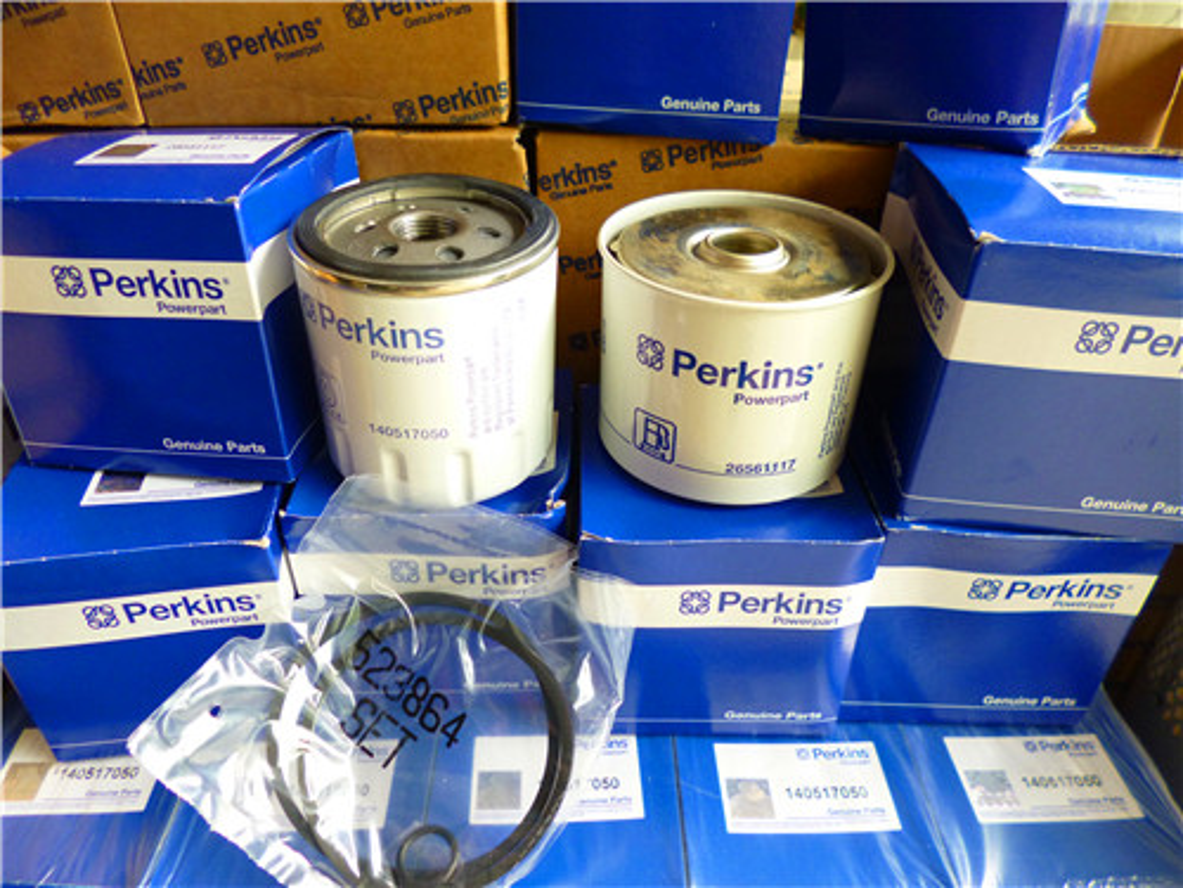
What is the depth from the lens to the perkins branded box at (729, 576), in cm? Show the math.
Edges: (584, 388), (834, 721)
Physical size parallel to the image plane: about 15.5 cm
Size in the image = sqrt((834 - 584)^2 + (721 - 388)^2) = 416 px
Focal length: about 820 px
Depth = focal length * physical size / size in the image = 820 * 15.5 / 416 = 30.6 cm
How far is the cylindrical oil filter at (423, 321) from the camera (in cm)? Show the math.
Edges: (423, 175), (423, 503)
Physical size parallel to the image plane: about 10.7 cm
Size in the image = 503 - 175 = 328 px
Depth = focal length * physical size / size in the image = 820 * 10.7 / 328 = 26.8 cm
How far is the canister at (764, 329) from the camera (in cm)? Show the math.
Edges: (746, 191), (746, 506)
Physical size parallel to the image plane: about 10.4 cm
Size in the image = 506 - 191 = 315 px
Depth = focal length * physical size / size in the image = 820 * 10.4 / 315 = 27.1 cm
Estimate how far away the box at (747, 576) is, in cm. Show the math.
Edges: (584, 388), (833, 721)
Physical size parallel to the image plane: about 15.5 cm
Size in the image = sqrt((833 - 584)^2 + (721 - 388)^2) = 416 px
Depth = focal length * physical size / size in the image = 820 * 15.5 / 416 = 30.6 cm
